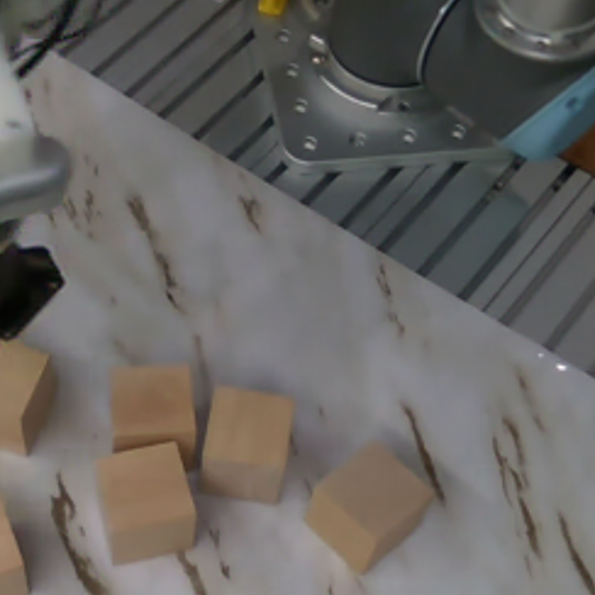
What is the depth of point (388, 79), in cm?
98.3
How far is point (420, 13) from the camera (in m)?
0.905
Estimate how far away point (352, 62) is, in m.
0.987
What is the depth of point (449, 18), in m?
0.891
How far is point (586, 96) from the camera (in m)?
0.845
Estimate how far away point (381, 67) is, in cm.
97.4
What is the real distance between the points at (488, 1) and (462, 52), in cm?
5.3
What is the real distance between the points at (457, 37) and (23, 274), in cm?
45.8
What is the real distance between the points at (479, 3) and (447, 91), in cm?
8.5
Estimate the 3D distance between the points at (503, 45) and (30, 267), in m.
0.433
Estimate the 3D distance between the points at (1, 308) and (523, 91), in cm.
45.8
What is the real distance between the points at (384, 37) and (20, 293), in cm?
46.2
